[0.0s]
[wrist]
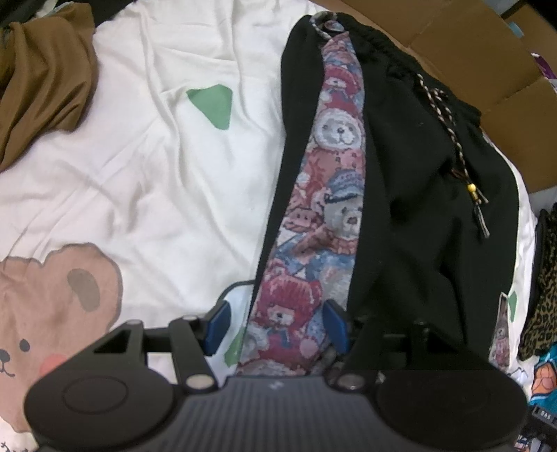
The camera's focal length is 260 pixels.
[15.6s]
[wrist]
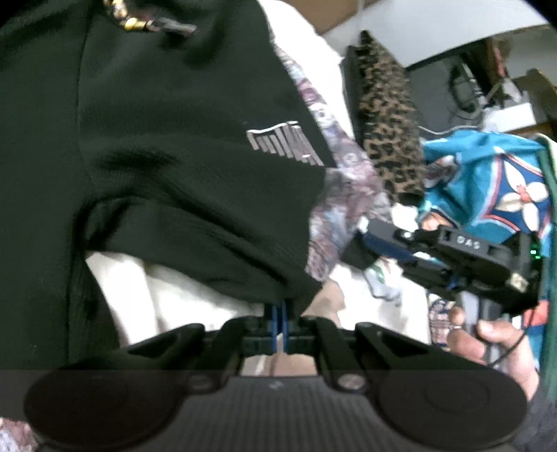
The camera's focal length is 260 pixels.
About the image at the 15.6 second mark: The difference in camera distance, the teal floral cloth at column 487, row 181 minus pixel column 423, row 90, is -264 millimeters.
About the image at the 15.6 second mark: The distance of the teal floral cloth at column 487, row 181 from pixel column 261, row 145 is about 425 millimeters.
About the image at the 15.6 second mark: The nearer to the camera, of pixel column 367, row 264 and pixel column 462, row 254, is pixel column 462, row 254.
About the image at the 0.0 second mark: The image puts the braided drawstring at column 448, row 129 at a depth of 237 millimeters.
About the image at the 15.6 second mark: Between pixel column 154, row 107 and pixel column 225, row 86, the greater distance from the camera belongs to pixel column 225, row 86.
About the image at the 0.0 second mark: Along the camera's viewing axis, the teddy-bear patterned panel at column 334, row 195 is 167 millimeters out.
